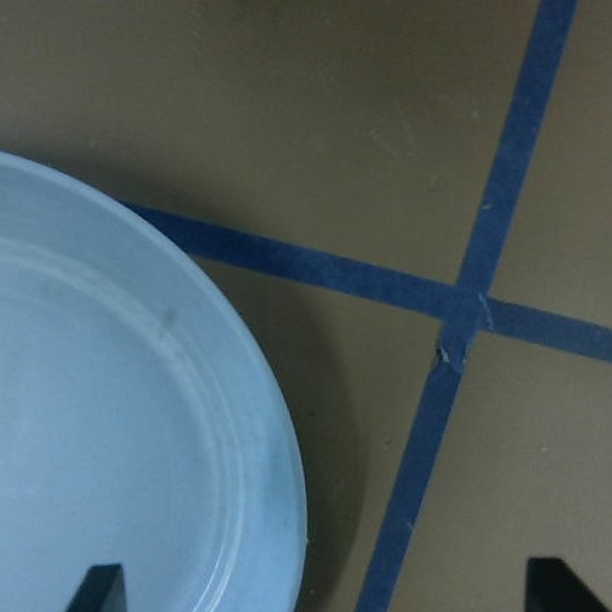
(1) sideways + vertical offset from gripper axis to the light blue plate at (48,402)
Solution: Left by 7.7cm / up by 3.6cm.
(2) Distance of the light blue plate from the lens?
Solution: About 19.2cm.
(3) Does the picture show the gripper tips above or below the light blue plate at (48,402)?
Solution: Below.
